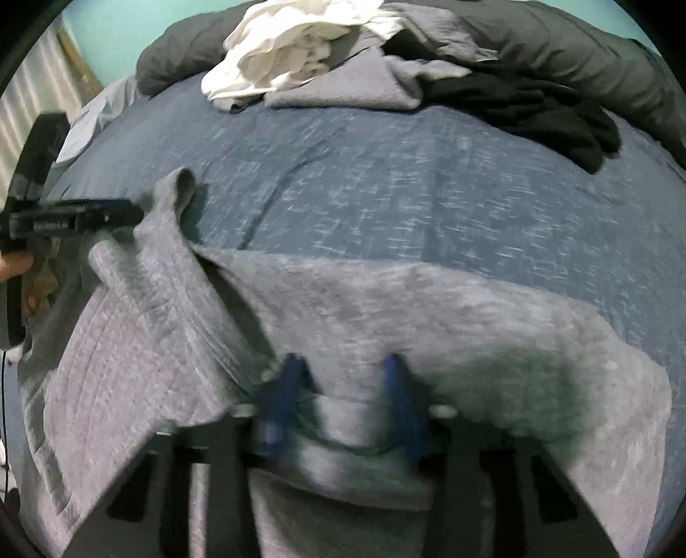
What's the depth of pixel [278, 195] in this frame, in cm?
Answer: 17.8
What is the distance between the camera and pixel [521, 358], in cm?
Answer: 9.6
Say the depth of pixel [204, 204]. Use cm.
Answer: 18.8
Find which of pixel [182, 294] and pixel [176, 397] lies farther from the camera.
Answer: pixel [182, 294]
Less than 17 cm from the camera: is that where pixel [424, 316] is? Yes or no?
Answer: yes
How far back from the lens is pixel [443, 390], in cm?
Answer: 10.2
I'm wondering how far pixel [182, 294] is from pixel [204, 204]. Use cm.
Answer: 9.6
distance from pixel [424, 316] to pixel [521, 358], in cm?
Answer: 5.1
